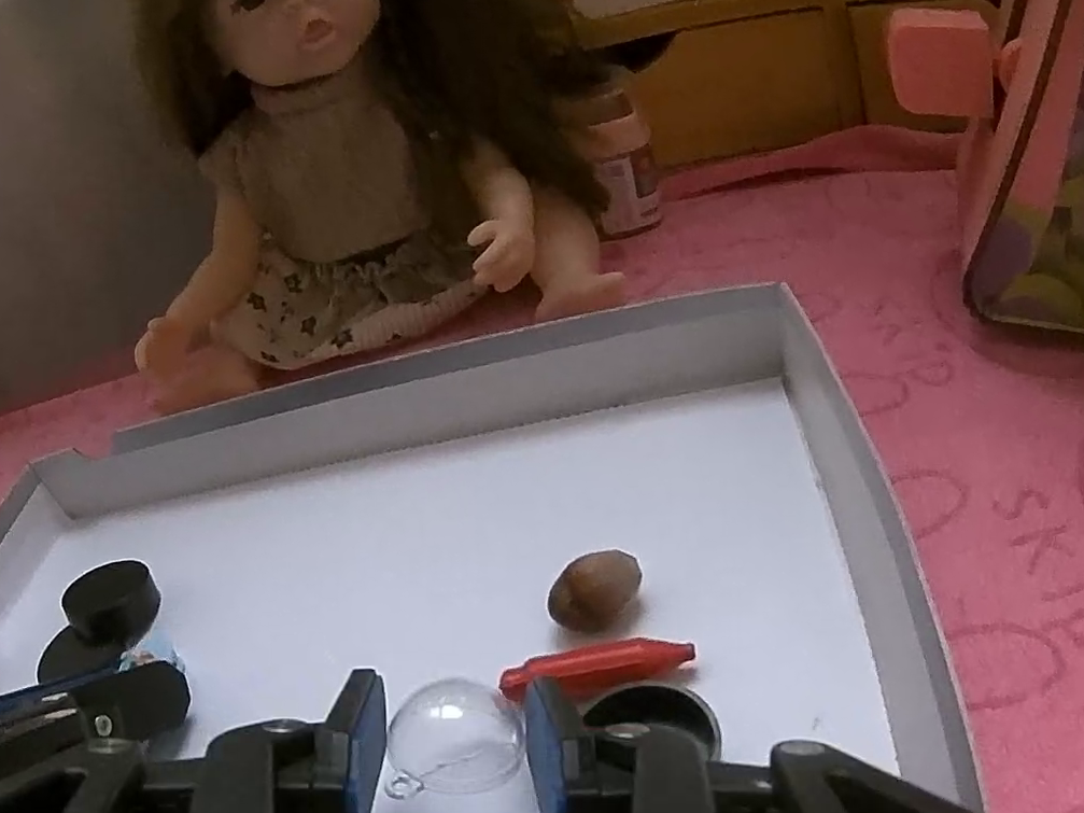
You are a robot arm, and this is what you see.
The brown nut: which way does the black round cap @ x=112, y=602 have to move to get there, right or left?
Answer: Right.
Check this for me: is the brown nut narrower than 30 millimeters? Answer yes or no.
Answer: Yes.
